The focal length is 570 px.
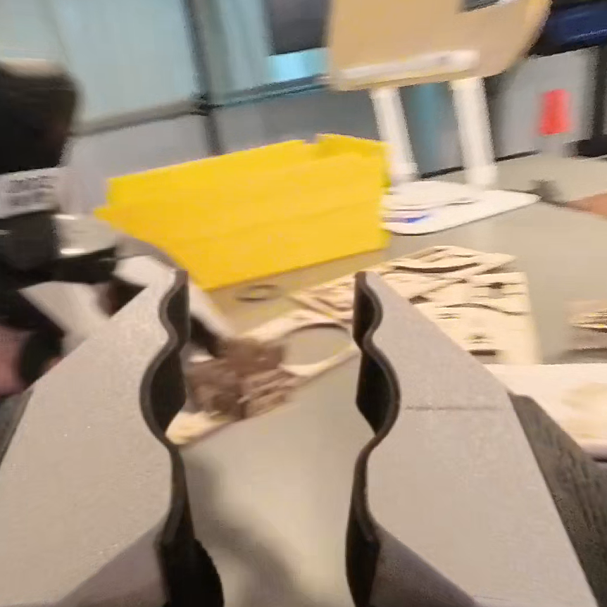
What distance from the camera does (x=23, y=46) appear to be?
2.653 meters

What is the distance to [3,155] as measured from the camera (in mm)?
275

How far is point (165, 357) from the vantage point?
0.333ft

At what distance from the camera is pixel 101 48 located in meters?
2.730

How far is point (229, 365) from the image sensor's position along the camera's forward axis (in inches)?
9.23

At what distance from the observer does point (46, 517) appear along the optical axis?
0.230 feet

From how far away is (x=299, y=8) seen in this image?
1.500m

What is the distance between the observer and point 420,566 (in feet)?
0.219

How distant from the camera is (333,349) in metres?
0.402
